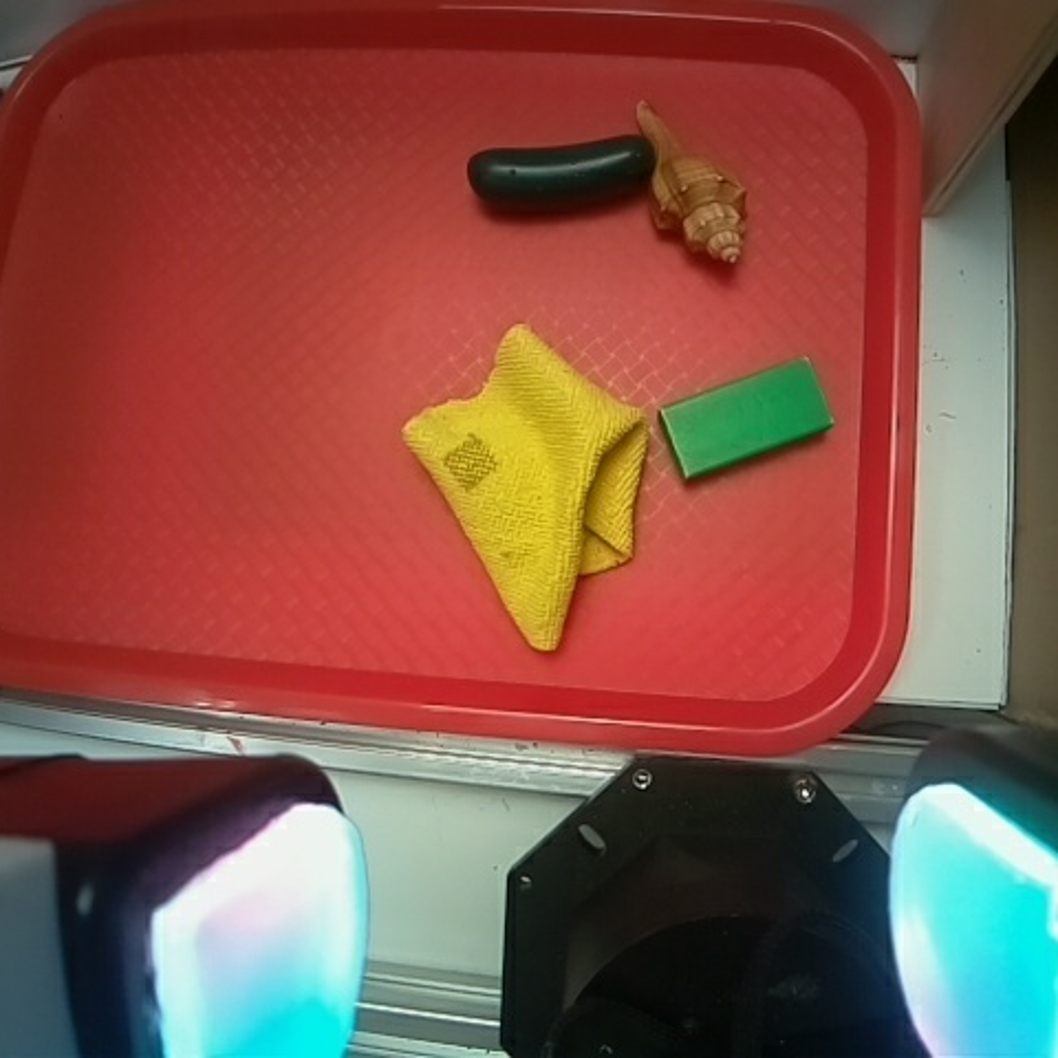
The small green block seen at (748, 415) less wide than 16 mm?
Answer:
no
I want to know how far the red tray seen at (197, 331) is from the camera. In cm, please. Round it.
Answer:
30 cm
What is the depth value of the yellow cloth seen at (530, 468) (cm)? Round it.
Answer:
27 cm
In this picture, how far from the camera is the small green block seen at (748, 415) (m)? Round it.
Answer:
0.28 m
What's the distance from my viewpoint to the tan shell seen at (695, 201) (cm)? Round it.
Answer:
28 cm
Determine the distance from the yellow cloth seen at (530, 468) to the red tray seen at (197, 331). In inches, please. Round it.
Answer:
6 in
